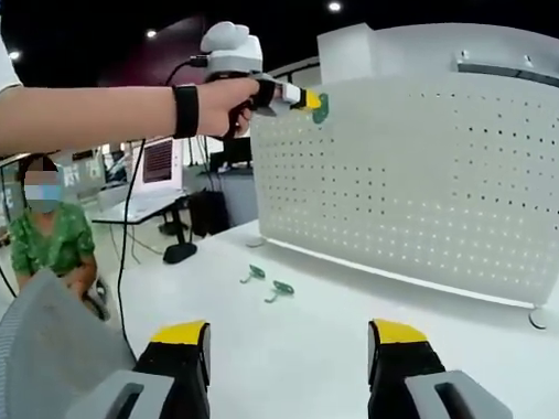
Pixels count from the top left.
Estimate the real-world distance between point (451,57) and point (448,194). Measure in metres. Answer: 2.662 metres.
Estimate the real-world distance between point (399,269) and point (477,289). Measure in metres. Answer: 0.163 metres.
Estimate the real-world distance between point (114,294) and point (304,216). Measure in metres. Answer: 0.475 metres.
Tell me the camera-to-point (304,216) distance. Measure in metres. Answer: 0.524 metres.
